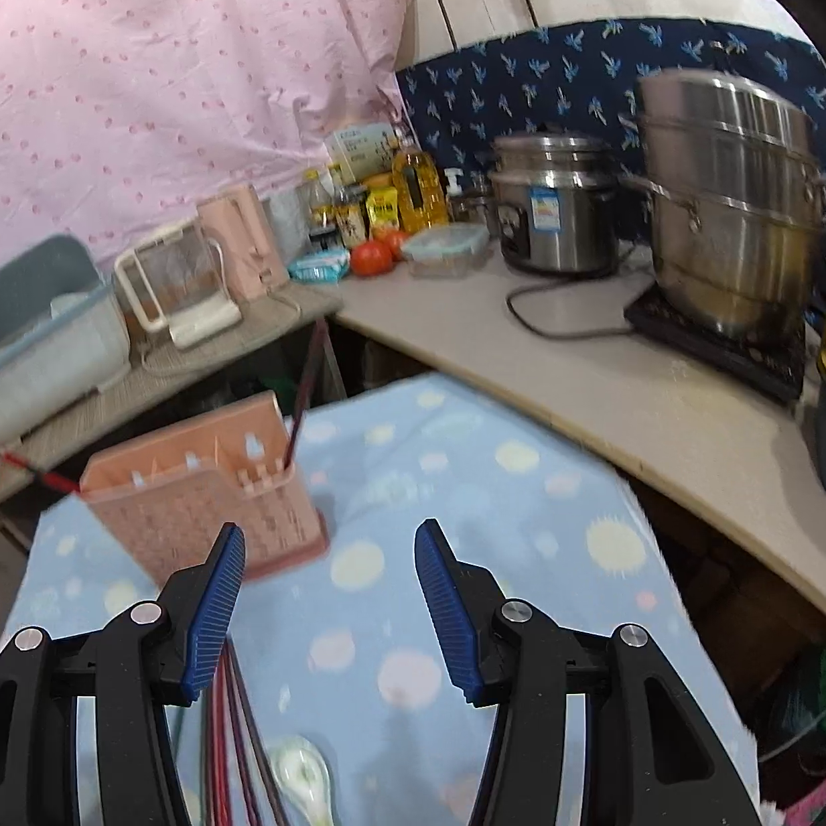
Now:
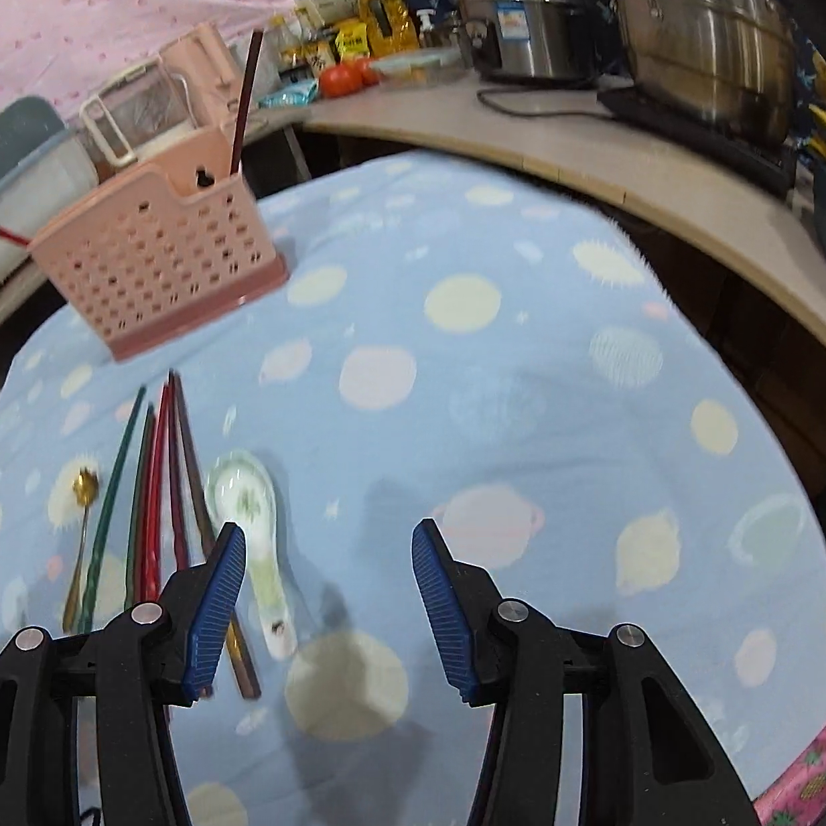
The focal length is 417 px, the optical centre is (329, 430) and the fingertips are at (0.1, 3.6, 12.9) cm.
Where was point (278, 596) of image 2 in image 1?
out of view
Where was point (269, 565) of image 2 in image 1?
[326, 822]
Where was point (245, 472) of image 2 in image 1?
[303, 755]
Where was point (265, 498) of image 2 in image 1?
[320, 773]
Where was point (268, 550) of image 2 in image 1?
[325, 812]
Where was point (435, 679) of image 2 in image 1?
out of view
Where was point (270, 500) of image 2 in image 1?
[324, 776]
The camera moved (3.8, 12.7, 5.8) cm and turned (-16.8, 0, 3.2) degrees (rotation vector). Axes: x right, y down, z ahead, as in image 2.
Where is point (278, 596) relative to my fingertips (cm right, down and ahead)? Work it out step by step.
Match in image 1: out of view, so can't triangulate
Estimated depth ≈ 17.1 cm
Right of the camera ≈ -2.2 cm
Down from the camera ≈ 7.2 cm
From the fingertips = (right, down, depth) - fingertips = (-2.2, 7.2, 17.1) - (0.1, 3.6, 12.9) = (-2.3, 3.6, 4.2) cm
Between the fingers? no
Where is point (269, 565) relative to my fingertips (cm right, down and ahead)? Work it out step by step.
Match in image 1: (326, 822)
Lens distortion: too large to triangulate
Estimated depth ≈ 18.4 cm
Right of the camera ≈ -2.8 cm
Down from the camera ≈ 6.2 cm
From the fingertips = (right, down, depth) - fingertips = (-2.8, 6.2, 18.4) - (0.1, 3.6, 12.9) = (-2.9, 2.6, 5.5) cm
Between the fingers? no
